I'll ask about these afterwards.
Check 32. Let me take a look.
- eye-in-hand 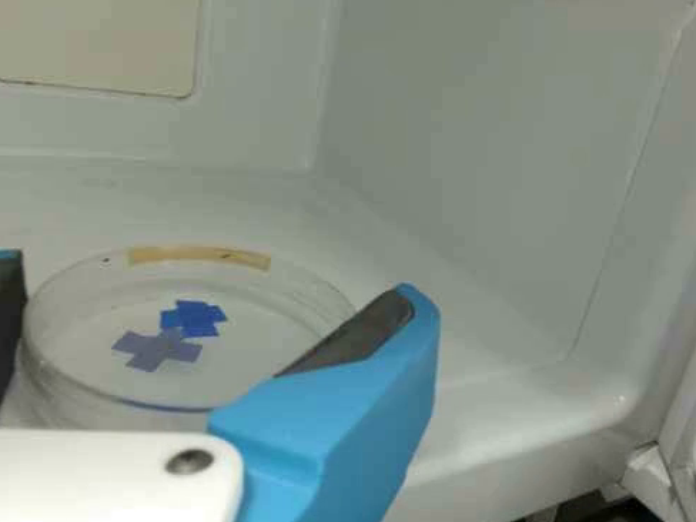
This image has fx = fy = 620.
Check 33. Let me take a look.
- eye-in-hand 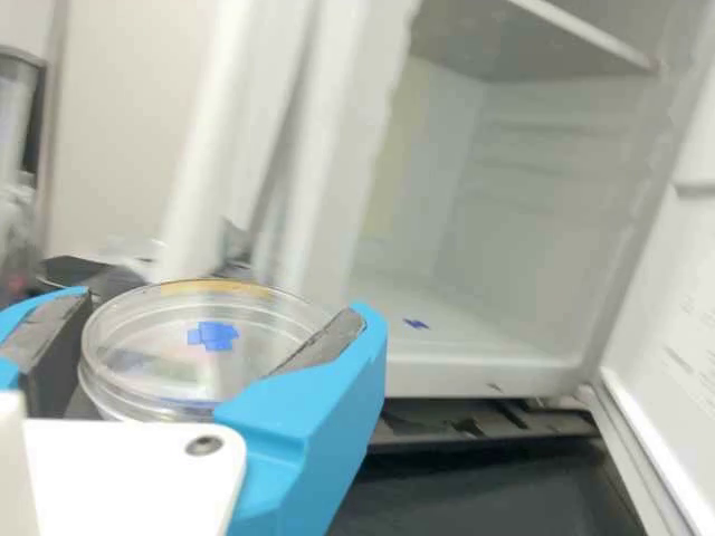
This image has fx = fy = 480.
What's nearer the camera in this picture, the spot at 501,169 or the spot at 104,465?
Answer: spot at 104,465
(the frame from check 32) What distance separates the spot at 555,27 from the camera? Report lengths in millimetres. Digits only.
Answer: 238
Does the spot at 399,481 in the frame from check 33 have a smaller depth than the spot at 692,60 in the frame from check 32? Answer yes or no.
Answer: no
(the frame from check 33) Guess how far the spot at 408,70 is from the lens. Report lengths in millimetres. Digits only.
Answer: 590
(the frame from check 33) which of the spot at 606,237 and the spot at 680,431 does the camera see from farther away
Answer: spot at 606,237
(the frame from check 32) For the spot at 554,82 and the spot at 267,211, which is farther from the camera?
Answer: spot at 267,211
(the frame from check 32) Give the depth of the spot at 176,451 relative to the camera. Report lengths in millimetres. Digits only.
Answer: 69
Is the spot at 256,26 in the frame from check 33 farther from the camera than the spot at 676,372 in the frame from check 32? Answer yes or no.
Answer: yes
